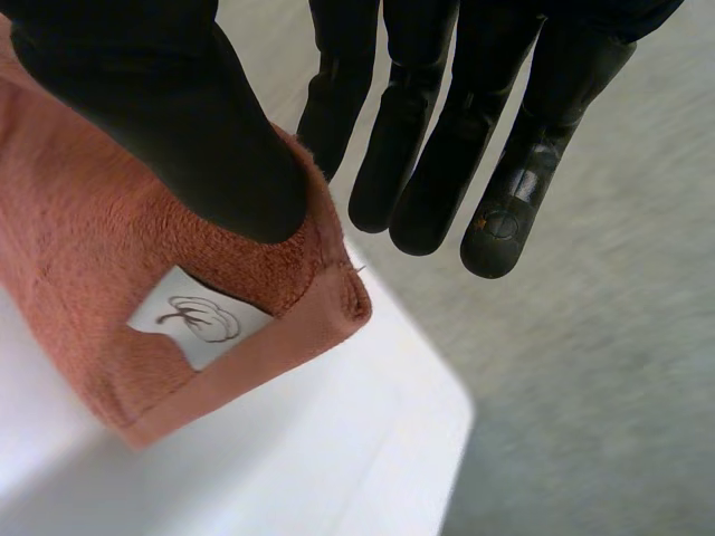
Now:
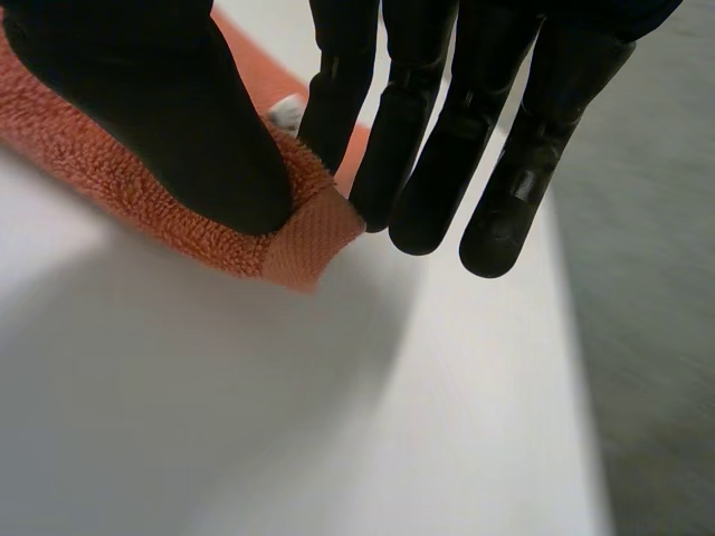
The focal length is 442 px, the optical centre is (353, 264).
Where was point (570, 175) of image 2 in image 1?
[485, 406]
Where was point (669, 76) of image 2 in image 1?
[555, 363]
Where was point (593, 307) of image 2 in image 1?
[495, 508]
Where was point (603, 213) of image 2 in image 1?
[507, 440]
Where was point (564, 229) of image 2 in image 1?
[478, 443]
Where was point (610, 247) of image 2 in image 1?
[510, 466]
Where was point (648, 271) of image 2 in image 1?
[537, 493]
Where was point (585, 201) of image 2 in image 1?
[494, 428]
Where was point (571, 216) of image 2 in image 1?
[483, 435]
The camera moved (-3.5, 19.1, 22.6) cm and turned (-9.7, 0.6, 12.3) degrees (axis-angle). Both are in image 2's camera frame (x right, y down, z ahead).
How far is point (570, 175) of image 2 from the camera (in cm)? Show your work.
Same point in image 1: (485, 406)
Lens distortion: small
Without the rotation = (485, 406) rotated by (9.7, -0.6, -12.3) degrees = (494, 298)
Shift in y = 298 - 175 = 123 px
Pixels from centre = 298 - 264 = 34 px
Depth = (focal length * move down - pixels from centre * move ahead) / shift = (442 * 19.1 - 34 * 22.6) / 123 = (8442.2 - 768.4) / 123 = 7673.8 / 123 = 62.4 cm
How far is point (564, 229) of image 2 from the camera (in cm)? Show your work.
Same point in image 1: (478, 443)
Lens distortion: small
Without the rotation = (478, 443) rotated by (9.7, -0.6, -12.3) degrees = (493, 333)
Shift in y = 333 - 229 = 104 px
Pixels from centre = 333 - 264 = 69 px
Depth = (focal length * move down - pixels from centre * move ahead) / shift = (442 * 19.1 - 69 * 22.6) / 104 = (8442.2 - 1559.4) / 104 = 6882.8 / 104 = 66.2 cm
